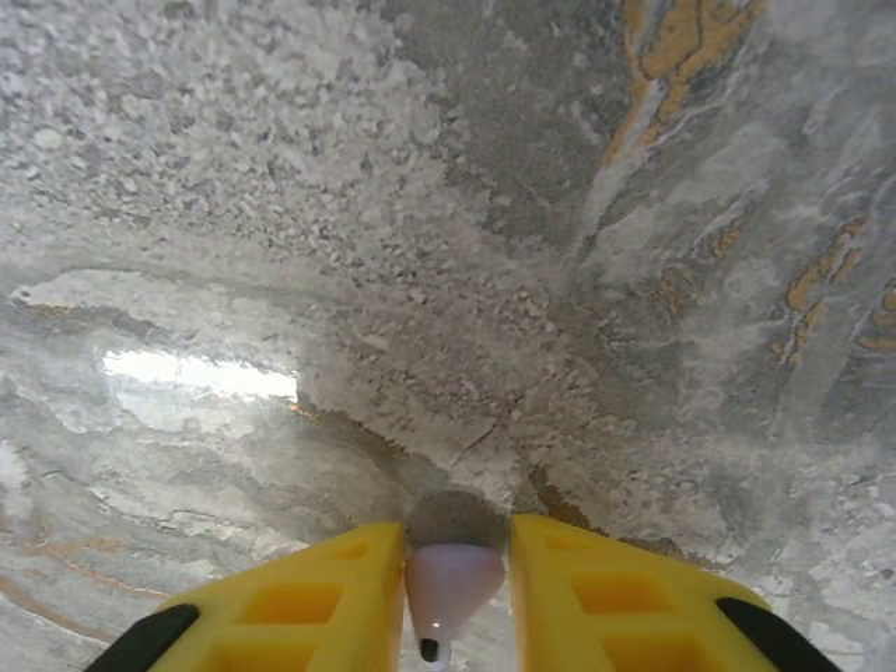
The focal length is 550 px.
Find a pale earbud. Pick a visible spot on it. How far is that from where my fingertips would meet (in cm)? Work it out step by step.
Where the fingertips would meet: pixel (456, 543), depth ≈ 9.4 cm
Pale earbud: pixel (452, 580), depth ≈ 8.6 cm
Ahead = object depth − fingertip depth = 8.6 − 9.4 = -0.8 cm
Right of the fingertips ≈ -0.1 cm
Down from the fingertips ≈ 0.3 cm
Distance = √(ahead² + right² + down²) = √((-0.8)² + (-0.1)² + 0.3²) = 0.9 cm
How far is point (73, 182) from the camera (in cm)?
6.9
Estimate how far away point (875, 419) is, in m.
0.08
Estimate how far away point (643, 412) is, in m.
0.08
